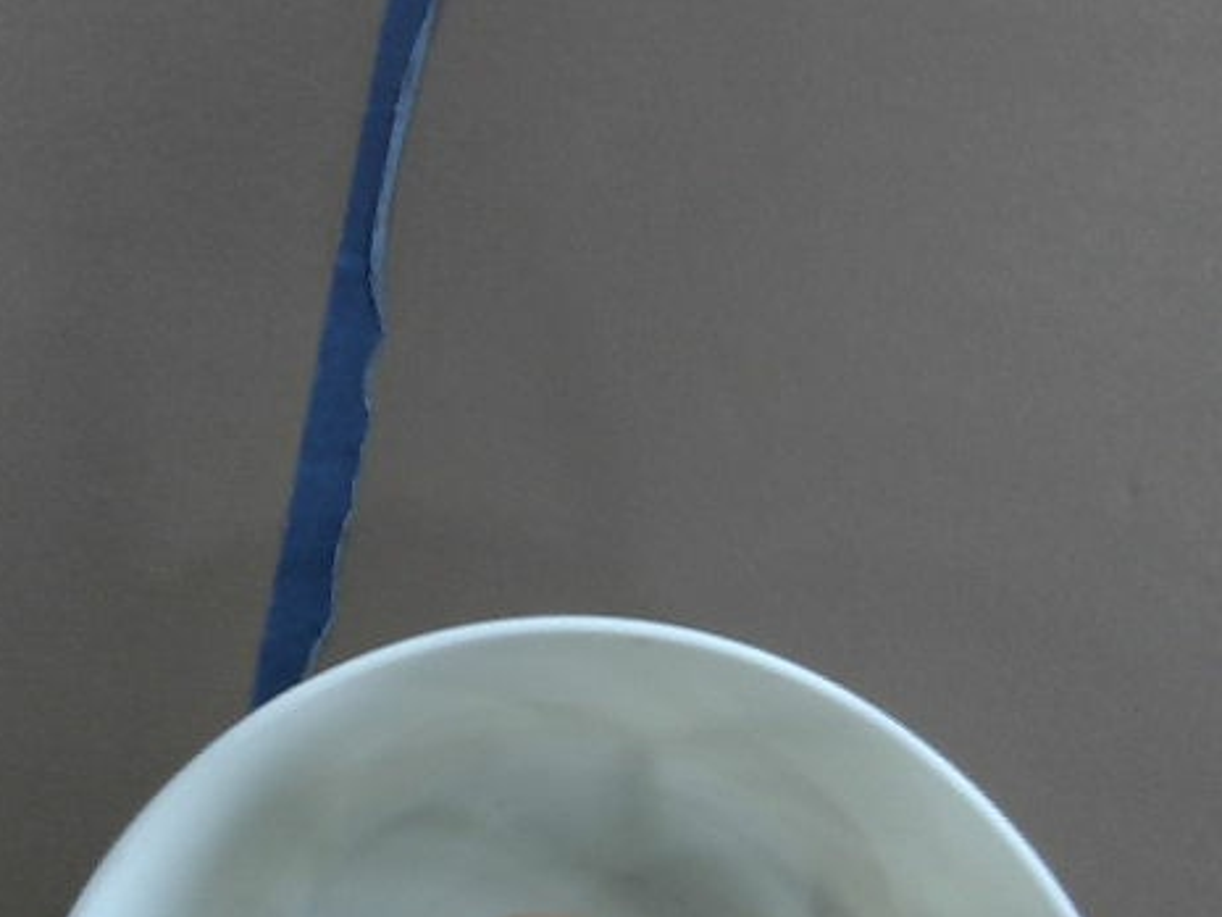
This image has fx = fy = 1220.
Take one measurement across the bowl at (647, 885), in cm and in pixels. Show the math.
Actual span ≈ 10.3 cm
Endpoints: (88, 885), (1057, 885)
Span in the image = 1057 − 88 = 969 px
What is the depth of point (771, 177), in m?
0.195
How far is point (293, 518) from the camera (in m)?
0.188
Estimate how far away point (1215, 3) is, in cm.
19.8
